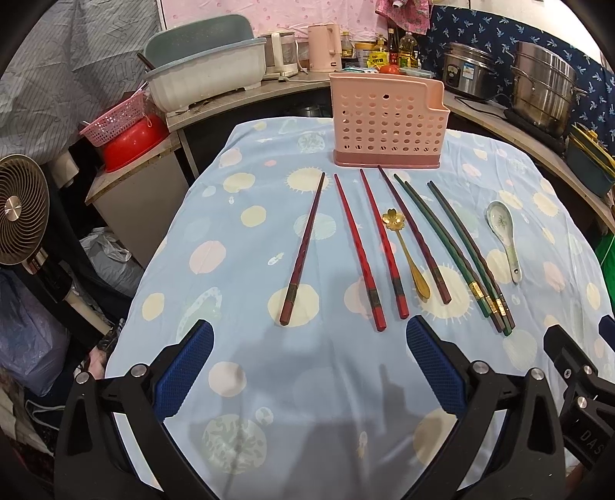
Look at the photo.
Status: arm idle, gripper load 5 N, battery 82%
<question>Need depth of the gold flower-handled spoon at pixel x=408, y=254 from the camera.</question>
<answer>23.7 centimeters</answer>
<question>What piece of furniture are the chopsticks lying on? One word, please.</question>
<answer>Table</answer>
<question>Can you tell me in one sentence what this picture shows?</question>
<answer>Chopsticks, a gold spoon and a white spoon are laid out on a table with a spotted light blue cloth, in front of a pink basket, with robot grippers in the foreground and kitchenware on the counters behind.</answer>
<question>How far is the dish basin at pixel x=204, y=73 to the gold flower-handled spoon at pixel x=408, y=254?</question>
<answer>73.1 centimeters</answer>
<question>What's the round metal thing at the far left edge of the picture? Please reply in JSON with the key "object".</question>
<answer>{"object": "fan"}</answer>
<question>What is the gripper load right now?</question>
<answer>The gripper load is 5 N.</answer>
